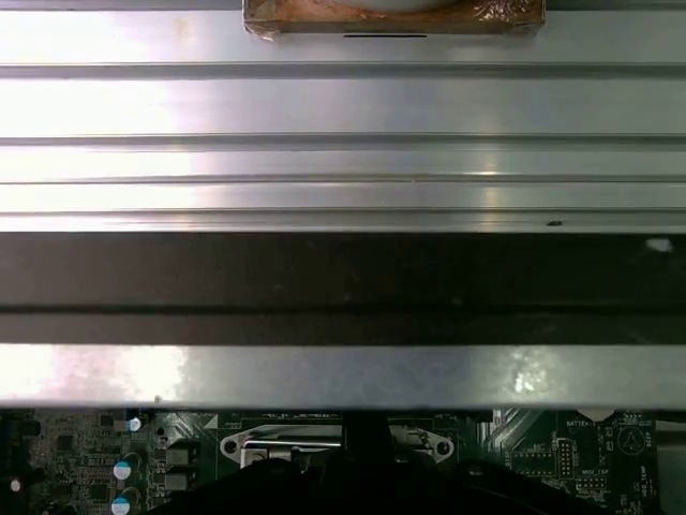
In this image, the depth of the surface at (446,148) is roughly 22.6 cm.
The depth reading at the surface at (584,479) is 18.7 cm.
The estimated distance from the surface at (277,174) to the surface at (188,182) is 4.8 cm.
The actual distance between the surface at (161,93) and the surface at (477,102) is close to 16.9 cm.
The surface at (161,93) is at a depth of 22.6 cm.
